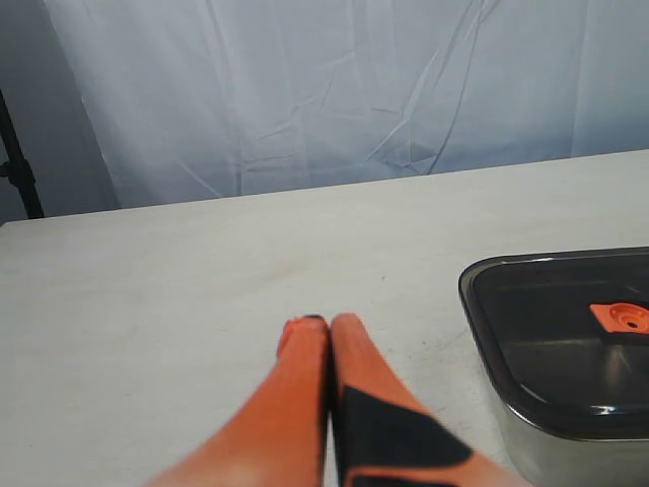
1. Judge whether the spot at pixel column 51, row 381 lies more than 200 millimetres away from the camera. Yes or no?
yes
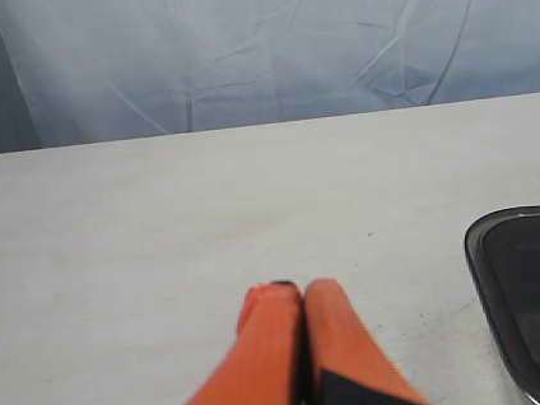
2. Judge whether the spot at pixel column 49, row 372 lies more than 700 millimetres away from the camera. Yes or no?
no
